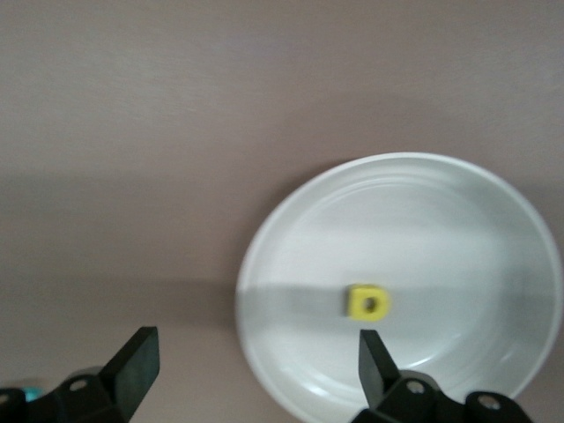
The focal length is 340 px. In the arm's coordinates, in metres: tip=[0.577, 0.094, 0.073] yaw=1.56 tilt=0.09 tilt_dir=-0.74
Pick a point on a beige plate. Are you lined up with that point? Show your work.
Beige plate: pixel (291, 265)
Where the gripper would land: (272, 285)
Error right in the picture ≈ 0.012 m
Error up in the picture ≈ 0.012 m
Picture right, in the arm's axes = (cos(yaw), sin(yaw)) = (cos(1.56), sin(1.56)) = (0.011, 1.000)
Picture up, in the arm's axes = (-sin(yaw), cos(yaw)) = (-1.000, 0.011)
Move = error right × picture right + error up × picture up = 0.012 × (0.011, 1.000) + 0.012 × (-1.000, 0.011) = (-0.012, 0.012) m
New position = tip + move = (0.577, 0.094) + (-0.012, 0.012) = (0.565, 0.106) m
Distance to move = √((-0.012)² + 0.012²) = 0.017 m
Lined up (within 0.02 m)? 0.017 < 0.02, so yes
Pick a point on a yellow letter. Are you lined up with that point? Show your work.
Yellow letter: pixel (367, 303)
Where the gripper would land: (272, 285)
Error right in the picture ≈ 0.063 m
Error up in the picture ≈ -0.015 m
Picture right, in the arm's axes = (cos(yaw), sin(yaw)) = (cos(1.56), sin(1.56)) = (0.011, 1.000)
Picture up, in the arm's axes = (-sin(yaw), cos(yaw)) = (-1.000, 0.011)
Move = error right × picture right + error up × picture up = 0.063 × (0.011, 1.000) + (-0.015) × (-1.000, 0.011) = (0.016, 0.063) m
New position = tip + move = (0.577, 0.094) + (0.016, 0.063) = (0.593, 0.157) m
Distance to move = √(0.016² + 0.063²) = 0.065 m
Lined up (within 0.02 m)? 0.065 ≥ 0.02, so no
